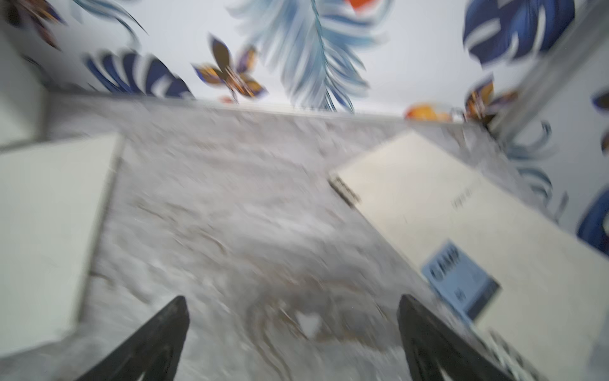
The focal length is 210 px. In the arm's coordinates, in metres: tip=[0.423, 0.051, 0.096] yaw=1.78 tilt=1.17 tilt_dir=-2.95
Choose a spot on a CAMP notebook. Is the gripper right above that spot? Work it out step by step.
CAMP notebook: pixel (462, 215)
Where the gripper would land: (291, 342)
Error right in the picture ~ 0.205 m
Error up in the picture ~ 0.124 m
Picture right, in the arm's axes = (cos(yaw), sin(yaw)) = (cos(1.78), sin(1.78)) = (-0.208, 0.978)
Picture up, in the arm's axes = (-sin(yaw), cos(yaw)) = (-0.978, -0.208)
Move = error right * picture right + error up * picture up = 0.205 * (-0.208, 0.978) + 0.124 * (-0.978, -0.208) = (-0.164, 0.175) m
Goal = tip + move = (0.423, 0.051) + (-0.164, 0.175) = (0.259, 0.226) m
Distance to move = sqrt((-0.164)**2 + 0.175**2) = 0.240 m
Lined up (within 0.02 m)? 0.240 >= 0.02, so no
